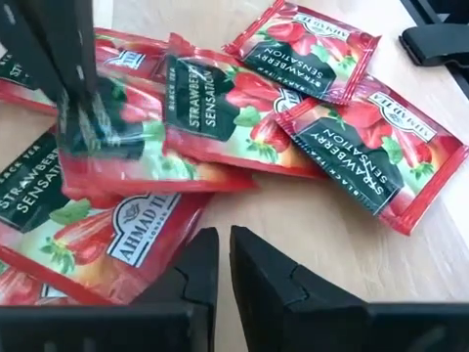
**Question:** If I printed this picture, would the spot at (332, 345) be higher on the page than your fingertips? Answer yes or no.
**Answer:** No.

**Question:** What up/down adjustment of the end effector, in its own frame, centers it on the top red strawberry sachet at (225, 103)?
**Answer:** It's 4 centimetres up in the gripper's frame.

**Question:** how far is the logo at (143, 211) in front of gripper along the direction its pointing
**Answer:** ~1 centimetre.

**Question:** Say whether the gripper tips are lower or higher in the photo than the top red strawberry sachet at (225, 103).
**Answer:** The gripper tips are lower in the photo.

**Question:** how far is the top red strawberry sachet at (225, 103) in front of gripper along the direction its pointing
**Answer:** ~4 centimetres.

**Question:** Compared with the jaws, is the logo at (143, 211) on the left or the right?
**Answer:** Left.

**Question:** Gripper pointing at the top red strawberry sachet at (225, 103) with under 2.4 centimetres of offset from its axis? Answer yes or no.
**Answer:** No.

